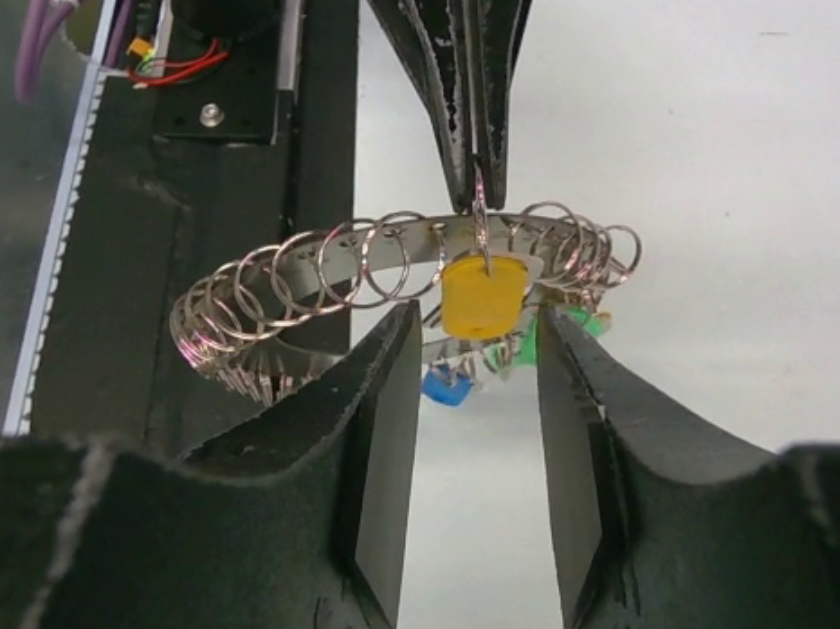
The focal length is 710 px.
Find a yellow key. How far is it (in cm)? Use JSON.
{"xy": [482, 305], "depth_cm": 19.2}
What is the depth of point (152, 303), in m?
0.391
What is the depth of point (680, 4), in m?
0.537
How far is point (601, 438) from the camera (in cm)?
8.0
